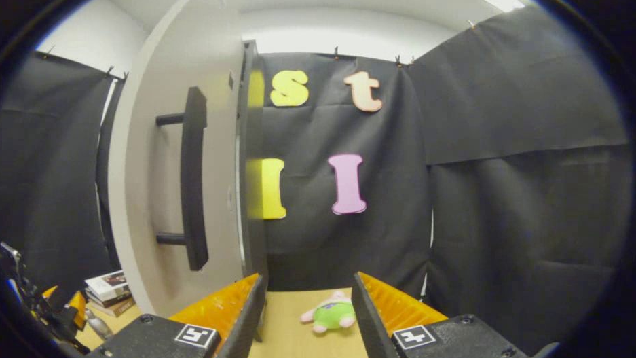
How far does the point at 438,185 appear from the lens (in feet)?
3.40

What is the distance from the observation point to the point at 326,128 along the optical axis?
110.7 cm

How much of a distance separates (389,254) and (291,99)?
1.08 m

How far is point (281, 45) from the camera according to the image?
3.715 ft

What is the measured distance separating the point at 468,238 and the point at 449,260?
0.628 feet

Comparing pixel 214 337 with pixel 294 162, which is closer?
pixel 214 337

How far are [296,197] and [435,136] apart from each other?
824mm

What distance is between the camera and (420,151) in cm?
111.7

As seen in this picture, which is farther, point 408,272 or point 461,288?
point 408,272

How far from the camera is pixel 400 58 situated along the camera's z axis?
46.25 inches

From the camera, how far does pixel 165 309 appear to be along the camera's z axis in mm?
104

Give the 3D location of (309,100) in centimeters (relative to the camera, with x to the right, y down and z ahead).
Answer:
(-4.3, -48.5, 111.0)

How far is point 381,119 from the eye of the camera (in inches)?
44.14

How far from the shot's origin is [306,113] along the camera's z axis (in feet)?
3.63

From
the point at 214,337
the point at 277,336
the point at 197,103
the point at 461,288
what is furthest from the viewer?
the point at 461,288

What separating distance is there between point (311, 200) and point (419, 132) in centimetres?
74.7

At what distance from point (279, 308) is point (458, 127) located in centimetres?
124.0

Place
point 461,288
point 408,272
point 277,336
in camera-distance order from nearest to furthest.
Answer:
1. point 277,336
2. point 461,288
3. point 408,272

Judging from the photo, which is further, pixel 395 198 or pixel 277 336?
pixel 395 198

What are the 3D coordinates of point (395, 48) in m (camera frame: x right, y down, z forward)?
(0.540, -1.026, 1.179)

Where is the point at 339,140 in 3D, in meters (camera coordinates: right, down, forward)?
(0.113, -0.228, 1.109)

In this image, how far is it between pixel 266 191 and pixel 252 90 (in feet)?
1.96

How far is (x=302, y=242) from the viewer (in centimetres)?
103.1
